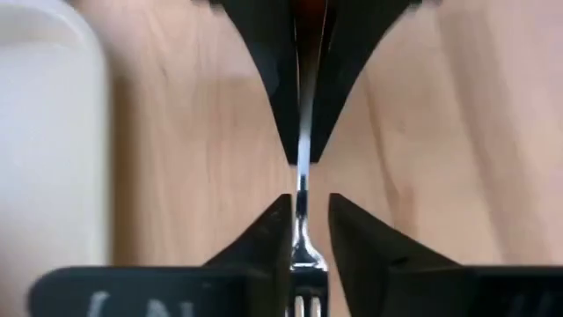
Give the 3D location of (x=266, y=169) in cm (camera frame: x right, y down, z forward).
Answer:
(-0.9, 0.4, 15.2)

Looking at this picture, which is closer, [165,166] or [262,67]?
[262,67]

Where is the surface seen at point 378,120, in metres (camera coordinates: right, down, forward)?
(0.050, -0.022, 0.150)

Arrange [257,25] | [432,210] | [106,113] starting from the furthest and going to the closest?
1. [106,113]
2. [432,210]
3. [257,25]

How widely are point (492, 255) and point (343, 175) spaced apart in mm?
78

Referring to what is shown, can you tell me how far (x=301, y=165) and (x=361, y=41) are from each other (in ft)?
0.170

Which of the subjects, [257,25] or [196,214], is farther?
[196,214]

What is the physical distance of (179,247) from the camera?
150 mm

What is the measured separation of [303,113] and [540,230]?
0.412ft

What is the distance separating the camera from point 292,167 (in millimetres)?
150

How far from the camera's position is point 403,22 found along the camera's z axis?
0.157 meters

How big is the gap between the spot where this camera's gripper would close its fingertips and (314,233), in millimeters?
39

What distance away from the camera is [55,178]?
163 millimetres

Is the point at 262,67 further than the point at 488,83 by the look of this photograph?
No

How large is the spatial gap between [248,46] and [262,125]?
67 millimetres

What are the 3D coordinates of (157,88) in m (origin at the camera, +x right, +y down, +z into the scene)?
(-0.075, -0.043, 0.168)

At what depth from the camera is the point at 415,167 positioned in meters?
0.143

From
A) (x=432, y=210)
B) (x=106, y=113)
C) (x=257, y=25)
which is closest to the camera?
(x=257, y=25)

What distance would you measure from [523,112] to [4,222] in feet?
0.946

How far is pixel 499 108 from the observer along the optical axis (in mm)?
144

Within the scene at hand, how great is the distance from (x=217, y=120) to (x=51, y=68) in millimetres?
112

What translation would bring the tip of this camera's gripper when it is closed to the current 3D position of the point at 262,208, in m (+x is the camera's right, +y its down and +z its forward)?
(-0.021, 0.005, 0.039)

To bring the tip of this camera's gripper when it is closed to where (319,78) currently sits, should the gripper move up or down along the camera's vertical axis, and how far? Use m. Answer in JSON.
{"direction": "up", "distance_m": 0.047}

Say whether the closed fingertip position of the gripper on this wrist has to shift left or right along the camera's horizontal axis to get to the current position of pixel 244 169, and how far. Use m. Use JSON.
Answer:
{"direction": "left", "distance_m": 0.032}

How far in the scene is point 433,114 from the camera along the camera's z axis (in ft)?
0.482

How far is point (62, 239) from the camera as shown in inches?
6.16

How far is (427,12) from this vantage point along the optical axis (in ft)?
0.514
